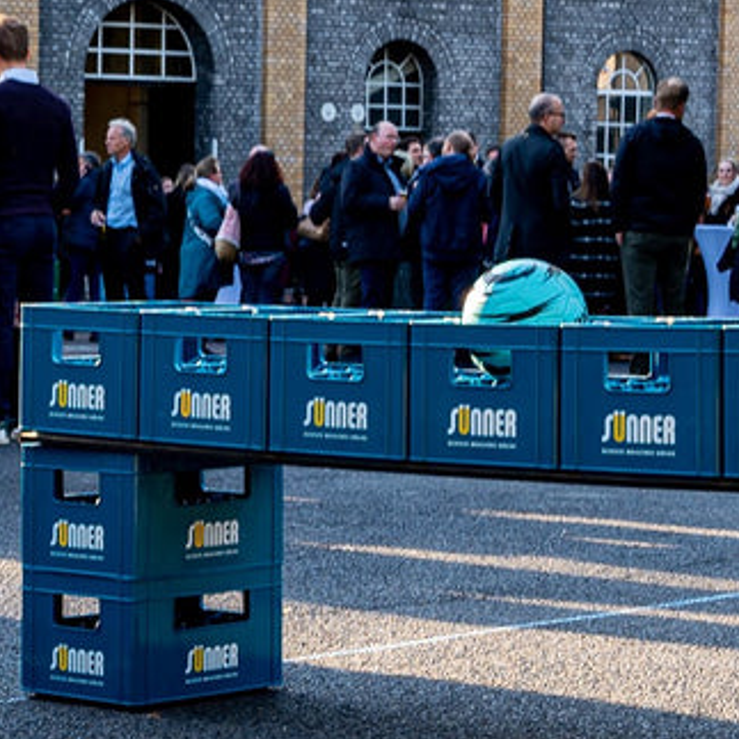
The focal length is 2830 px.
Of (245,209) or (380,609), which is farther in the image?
(245,209)

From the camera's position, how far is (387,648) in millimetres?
9496

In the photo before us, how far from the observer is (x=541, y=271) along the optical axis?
26.6 ft

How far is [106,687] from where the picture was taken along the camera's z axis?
837 centimetres

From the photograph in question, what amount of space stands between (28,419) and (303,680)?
3.87 ft

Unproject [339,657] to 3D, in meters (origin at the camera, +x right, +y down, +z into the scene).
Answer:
(-0.10, 0.95, 9.32)

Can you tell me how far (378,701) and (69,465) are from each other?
1171 mm

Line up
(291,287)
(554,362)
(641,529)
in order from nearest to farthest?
(554,362) < (641,529) < (291,287)

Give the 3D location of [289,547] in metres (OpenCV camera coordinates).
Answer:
(-0.35, 0.78, 12.33)

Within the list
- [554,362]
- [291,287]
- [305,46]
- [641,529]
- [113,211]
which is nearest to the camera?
[554,362]

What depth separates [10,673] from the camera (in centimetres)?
896

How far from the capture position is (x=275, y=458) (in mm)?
8084

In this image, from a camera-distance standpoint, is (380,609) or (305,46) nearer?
(380,609)

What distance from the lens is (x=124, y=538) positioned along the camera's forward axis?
8.30 meters

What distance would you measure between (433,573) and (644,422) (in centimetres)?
437

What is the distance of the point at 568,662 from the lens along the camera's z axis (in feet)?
30.3

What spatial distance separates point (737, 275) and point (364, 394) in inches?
700

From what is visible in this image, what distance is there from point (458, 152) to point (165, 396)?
13.9 m

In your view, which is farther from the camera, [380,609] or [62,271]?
[62,271]

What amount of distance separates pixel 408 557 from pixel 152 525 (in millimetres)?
3827

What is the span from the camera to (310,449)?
26.1 feet

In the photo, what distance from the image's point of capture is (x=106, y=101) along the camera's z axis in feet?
137

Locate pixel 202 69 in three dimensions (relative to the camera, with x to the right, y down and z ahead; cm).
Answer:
(-236, -426, 4070)
